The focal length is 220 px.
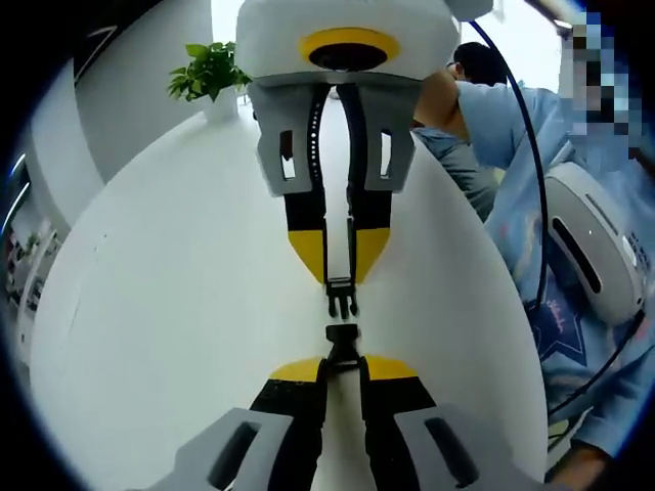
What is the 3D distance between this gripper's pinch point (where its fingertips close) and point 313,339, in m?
0.020

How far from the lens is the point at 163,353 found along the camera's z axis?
4.84 inches

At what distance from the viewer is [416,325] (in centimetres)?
14.0

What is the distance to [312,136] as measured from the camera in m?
0.101

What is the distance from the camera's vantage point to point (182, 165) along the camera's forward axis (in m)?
0.358

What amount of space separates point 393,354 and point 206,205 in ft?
0.899

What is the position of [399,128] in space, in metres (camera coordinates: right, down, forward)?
(0.032, -0.067, 0.096)

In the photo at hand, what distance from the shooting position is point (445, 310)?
146 mm

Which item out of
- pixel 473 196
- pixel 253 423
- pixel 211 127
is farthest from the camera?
pixel 473 196

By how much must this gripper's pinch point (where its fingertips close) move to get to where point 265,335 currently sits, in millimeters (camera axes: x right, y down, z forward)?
(-48, 4, 15)

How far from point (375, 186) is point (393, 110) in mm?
44

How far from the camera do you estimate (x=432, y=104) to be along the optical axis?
0.207 meters

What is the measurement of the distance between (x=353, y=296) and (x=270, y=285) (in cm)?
6.6

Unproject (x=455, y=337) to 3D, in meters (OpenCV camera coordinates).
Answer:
(0.085, 0.057, 0.132)

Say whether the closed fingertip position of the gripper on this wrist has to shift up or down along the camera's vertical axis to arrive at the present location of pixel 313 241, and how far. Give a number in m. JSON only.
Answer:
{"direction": "up", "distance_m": 0.060}

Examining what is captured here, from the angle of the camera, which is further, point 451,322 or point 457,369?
point 451,322

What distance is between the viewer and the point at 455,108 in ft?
0.686

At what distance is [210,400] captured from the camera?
106mm

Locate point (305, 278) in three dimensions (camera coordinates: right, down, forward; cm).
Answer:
(-2.5, 1.7, 16.9)

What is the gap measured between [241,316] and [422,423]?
141mm

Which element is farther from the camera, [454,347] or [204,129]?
[204,129]

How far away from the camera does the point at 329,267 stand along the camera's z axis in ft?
0.575

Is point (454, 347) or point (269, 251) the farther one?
point (269, 251)

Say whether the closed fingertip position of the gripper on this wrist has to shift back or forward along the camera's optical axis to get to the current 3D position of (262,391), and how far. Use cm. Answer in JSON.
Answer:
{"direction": "back", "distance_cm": 5.4}

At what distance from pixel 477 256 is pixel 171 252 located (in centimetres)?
32.2

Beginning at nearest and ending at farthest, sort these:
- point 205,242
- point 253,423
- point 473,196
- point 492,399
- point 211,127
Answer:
1. point 253,423
2. point 492,399
3. point 205,242
4. point 211,127
5. point 473,196

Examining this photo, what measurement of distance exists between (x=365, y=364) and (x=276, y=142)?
12.0 cm
